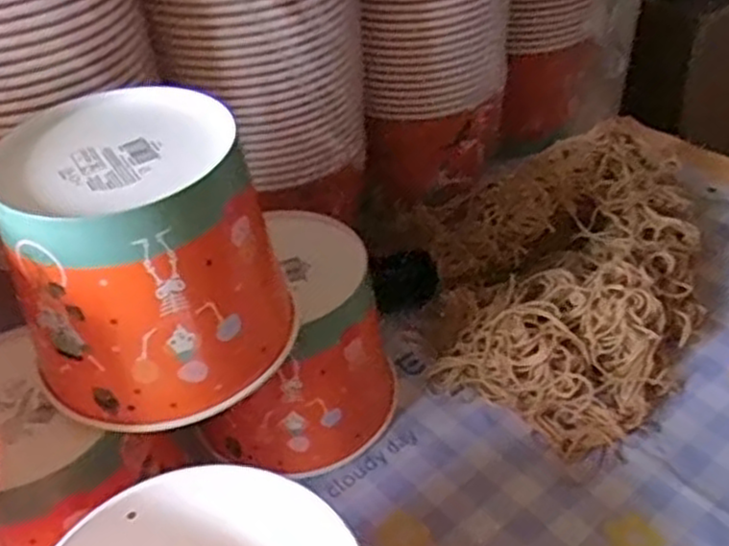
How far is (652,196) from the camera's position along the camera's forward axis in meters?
0.69

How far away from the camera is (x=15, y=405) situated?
1.476 ft

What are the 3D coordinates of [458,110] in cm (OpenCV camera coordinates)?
(8.5, -14.8, 69.1)

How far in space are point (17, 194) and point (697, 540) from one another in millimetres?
467

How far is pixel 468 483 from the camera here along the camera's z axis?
53.6 centimetres

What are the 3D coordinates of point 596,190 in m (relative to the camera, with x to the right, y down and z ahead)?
(0.211, -0.075, 0.695)

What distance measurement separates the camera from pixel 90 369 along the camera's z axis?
0.40 meters

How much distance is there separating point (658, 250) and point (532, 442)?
21.4 cm

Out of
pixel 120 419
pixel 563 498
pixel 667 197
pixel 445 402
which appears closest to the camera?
pixel 120 419

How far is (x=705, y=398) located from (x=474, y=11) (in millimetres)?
357

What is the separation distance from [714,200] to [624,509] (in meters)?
0.40

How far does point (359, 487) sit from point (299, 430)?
0.206 ft

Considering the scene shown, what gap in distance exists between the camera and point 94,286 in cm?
36.5

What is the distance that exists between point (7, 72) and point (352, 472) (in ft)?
1.16

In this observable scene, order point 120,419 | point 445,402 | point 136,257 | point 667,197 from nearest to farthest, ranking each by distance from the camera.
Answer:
point 136,257
point 120,419
point 445,402
point 667,197

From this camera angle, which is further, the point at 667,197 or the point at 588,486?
the point at 667,197

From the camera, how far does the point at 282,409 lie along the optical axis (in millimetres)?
514

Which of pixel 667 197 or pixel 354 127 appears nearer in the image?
pixel 354 127

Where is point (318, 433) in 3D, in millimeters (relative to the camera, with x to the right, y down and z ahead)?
(-33, 114, 534)

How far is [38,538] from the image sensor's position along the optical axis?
0.42 metres

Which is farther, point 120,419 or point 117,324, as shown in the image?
point 120,419

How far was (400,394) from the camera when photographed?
599mm

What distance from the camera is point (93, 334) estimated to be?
1.253 ft
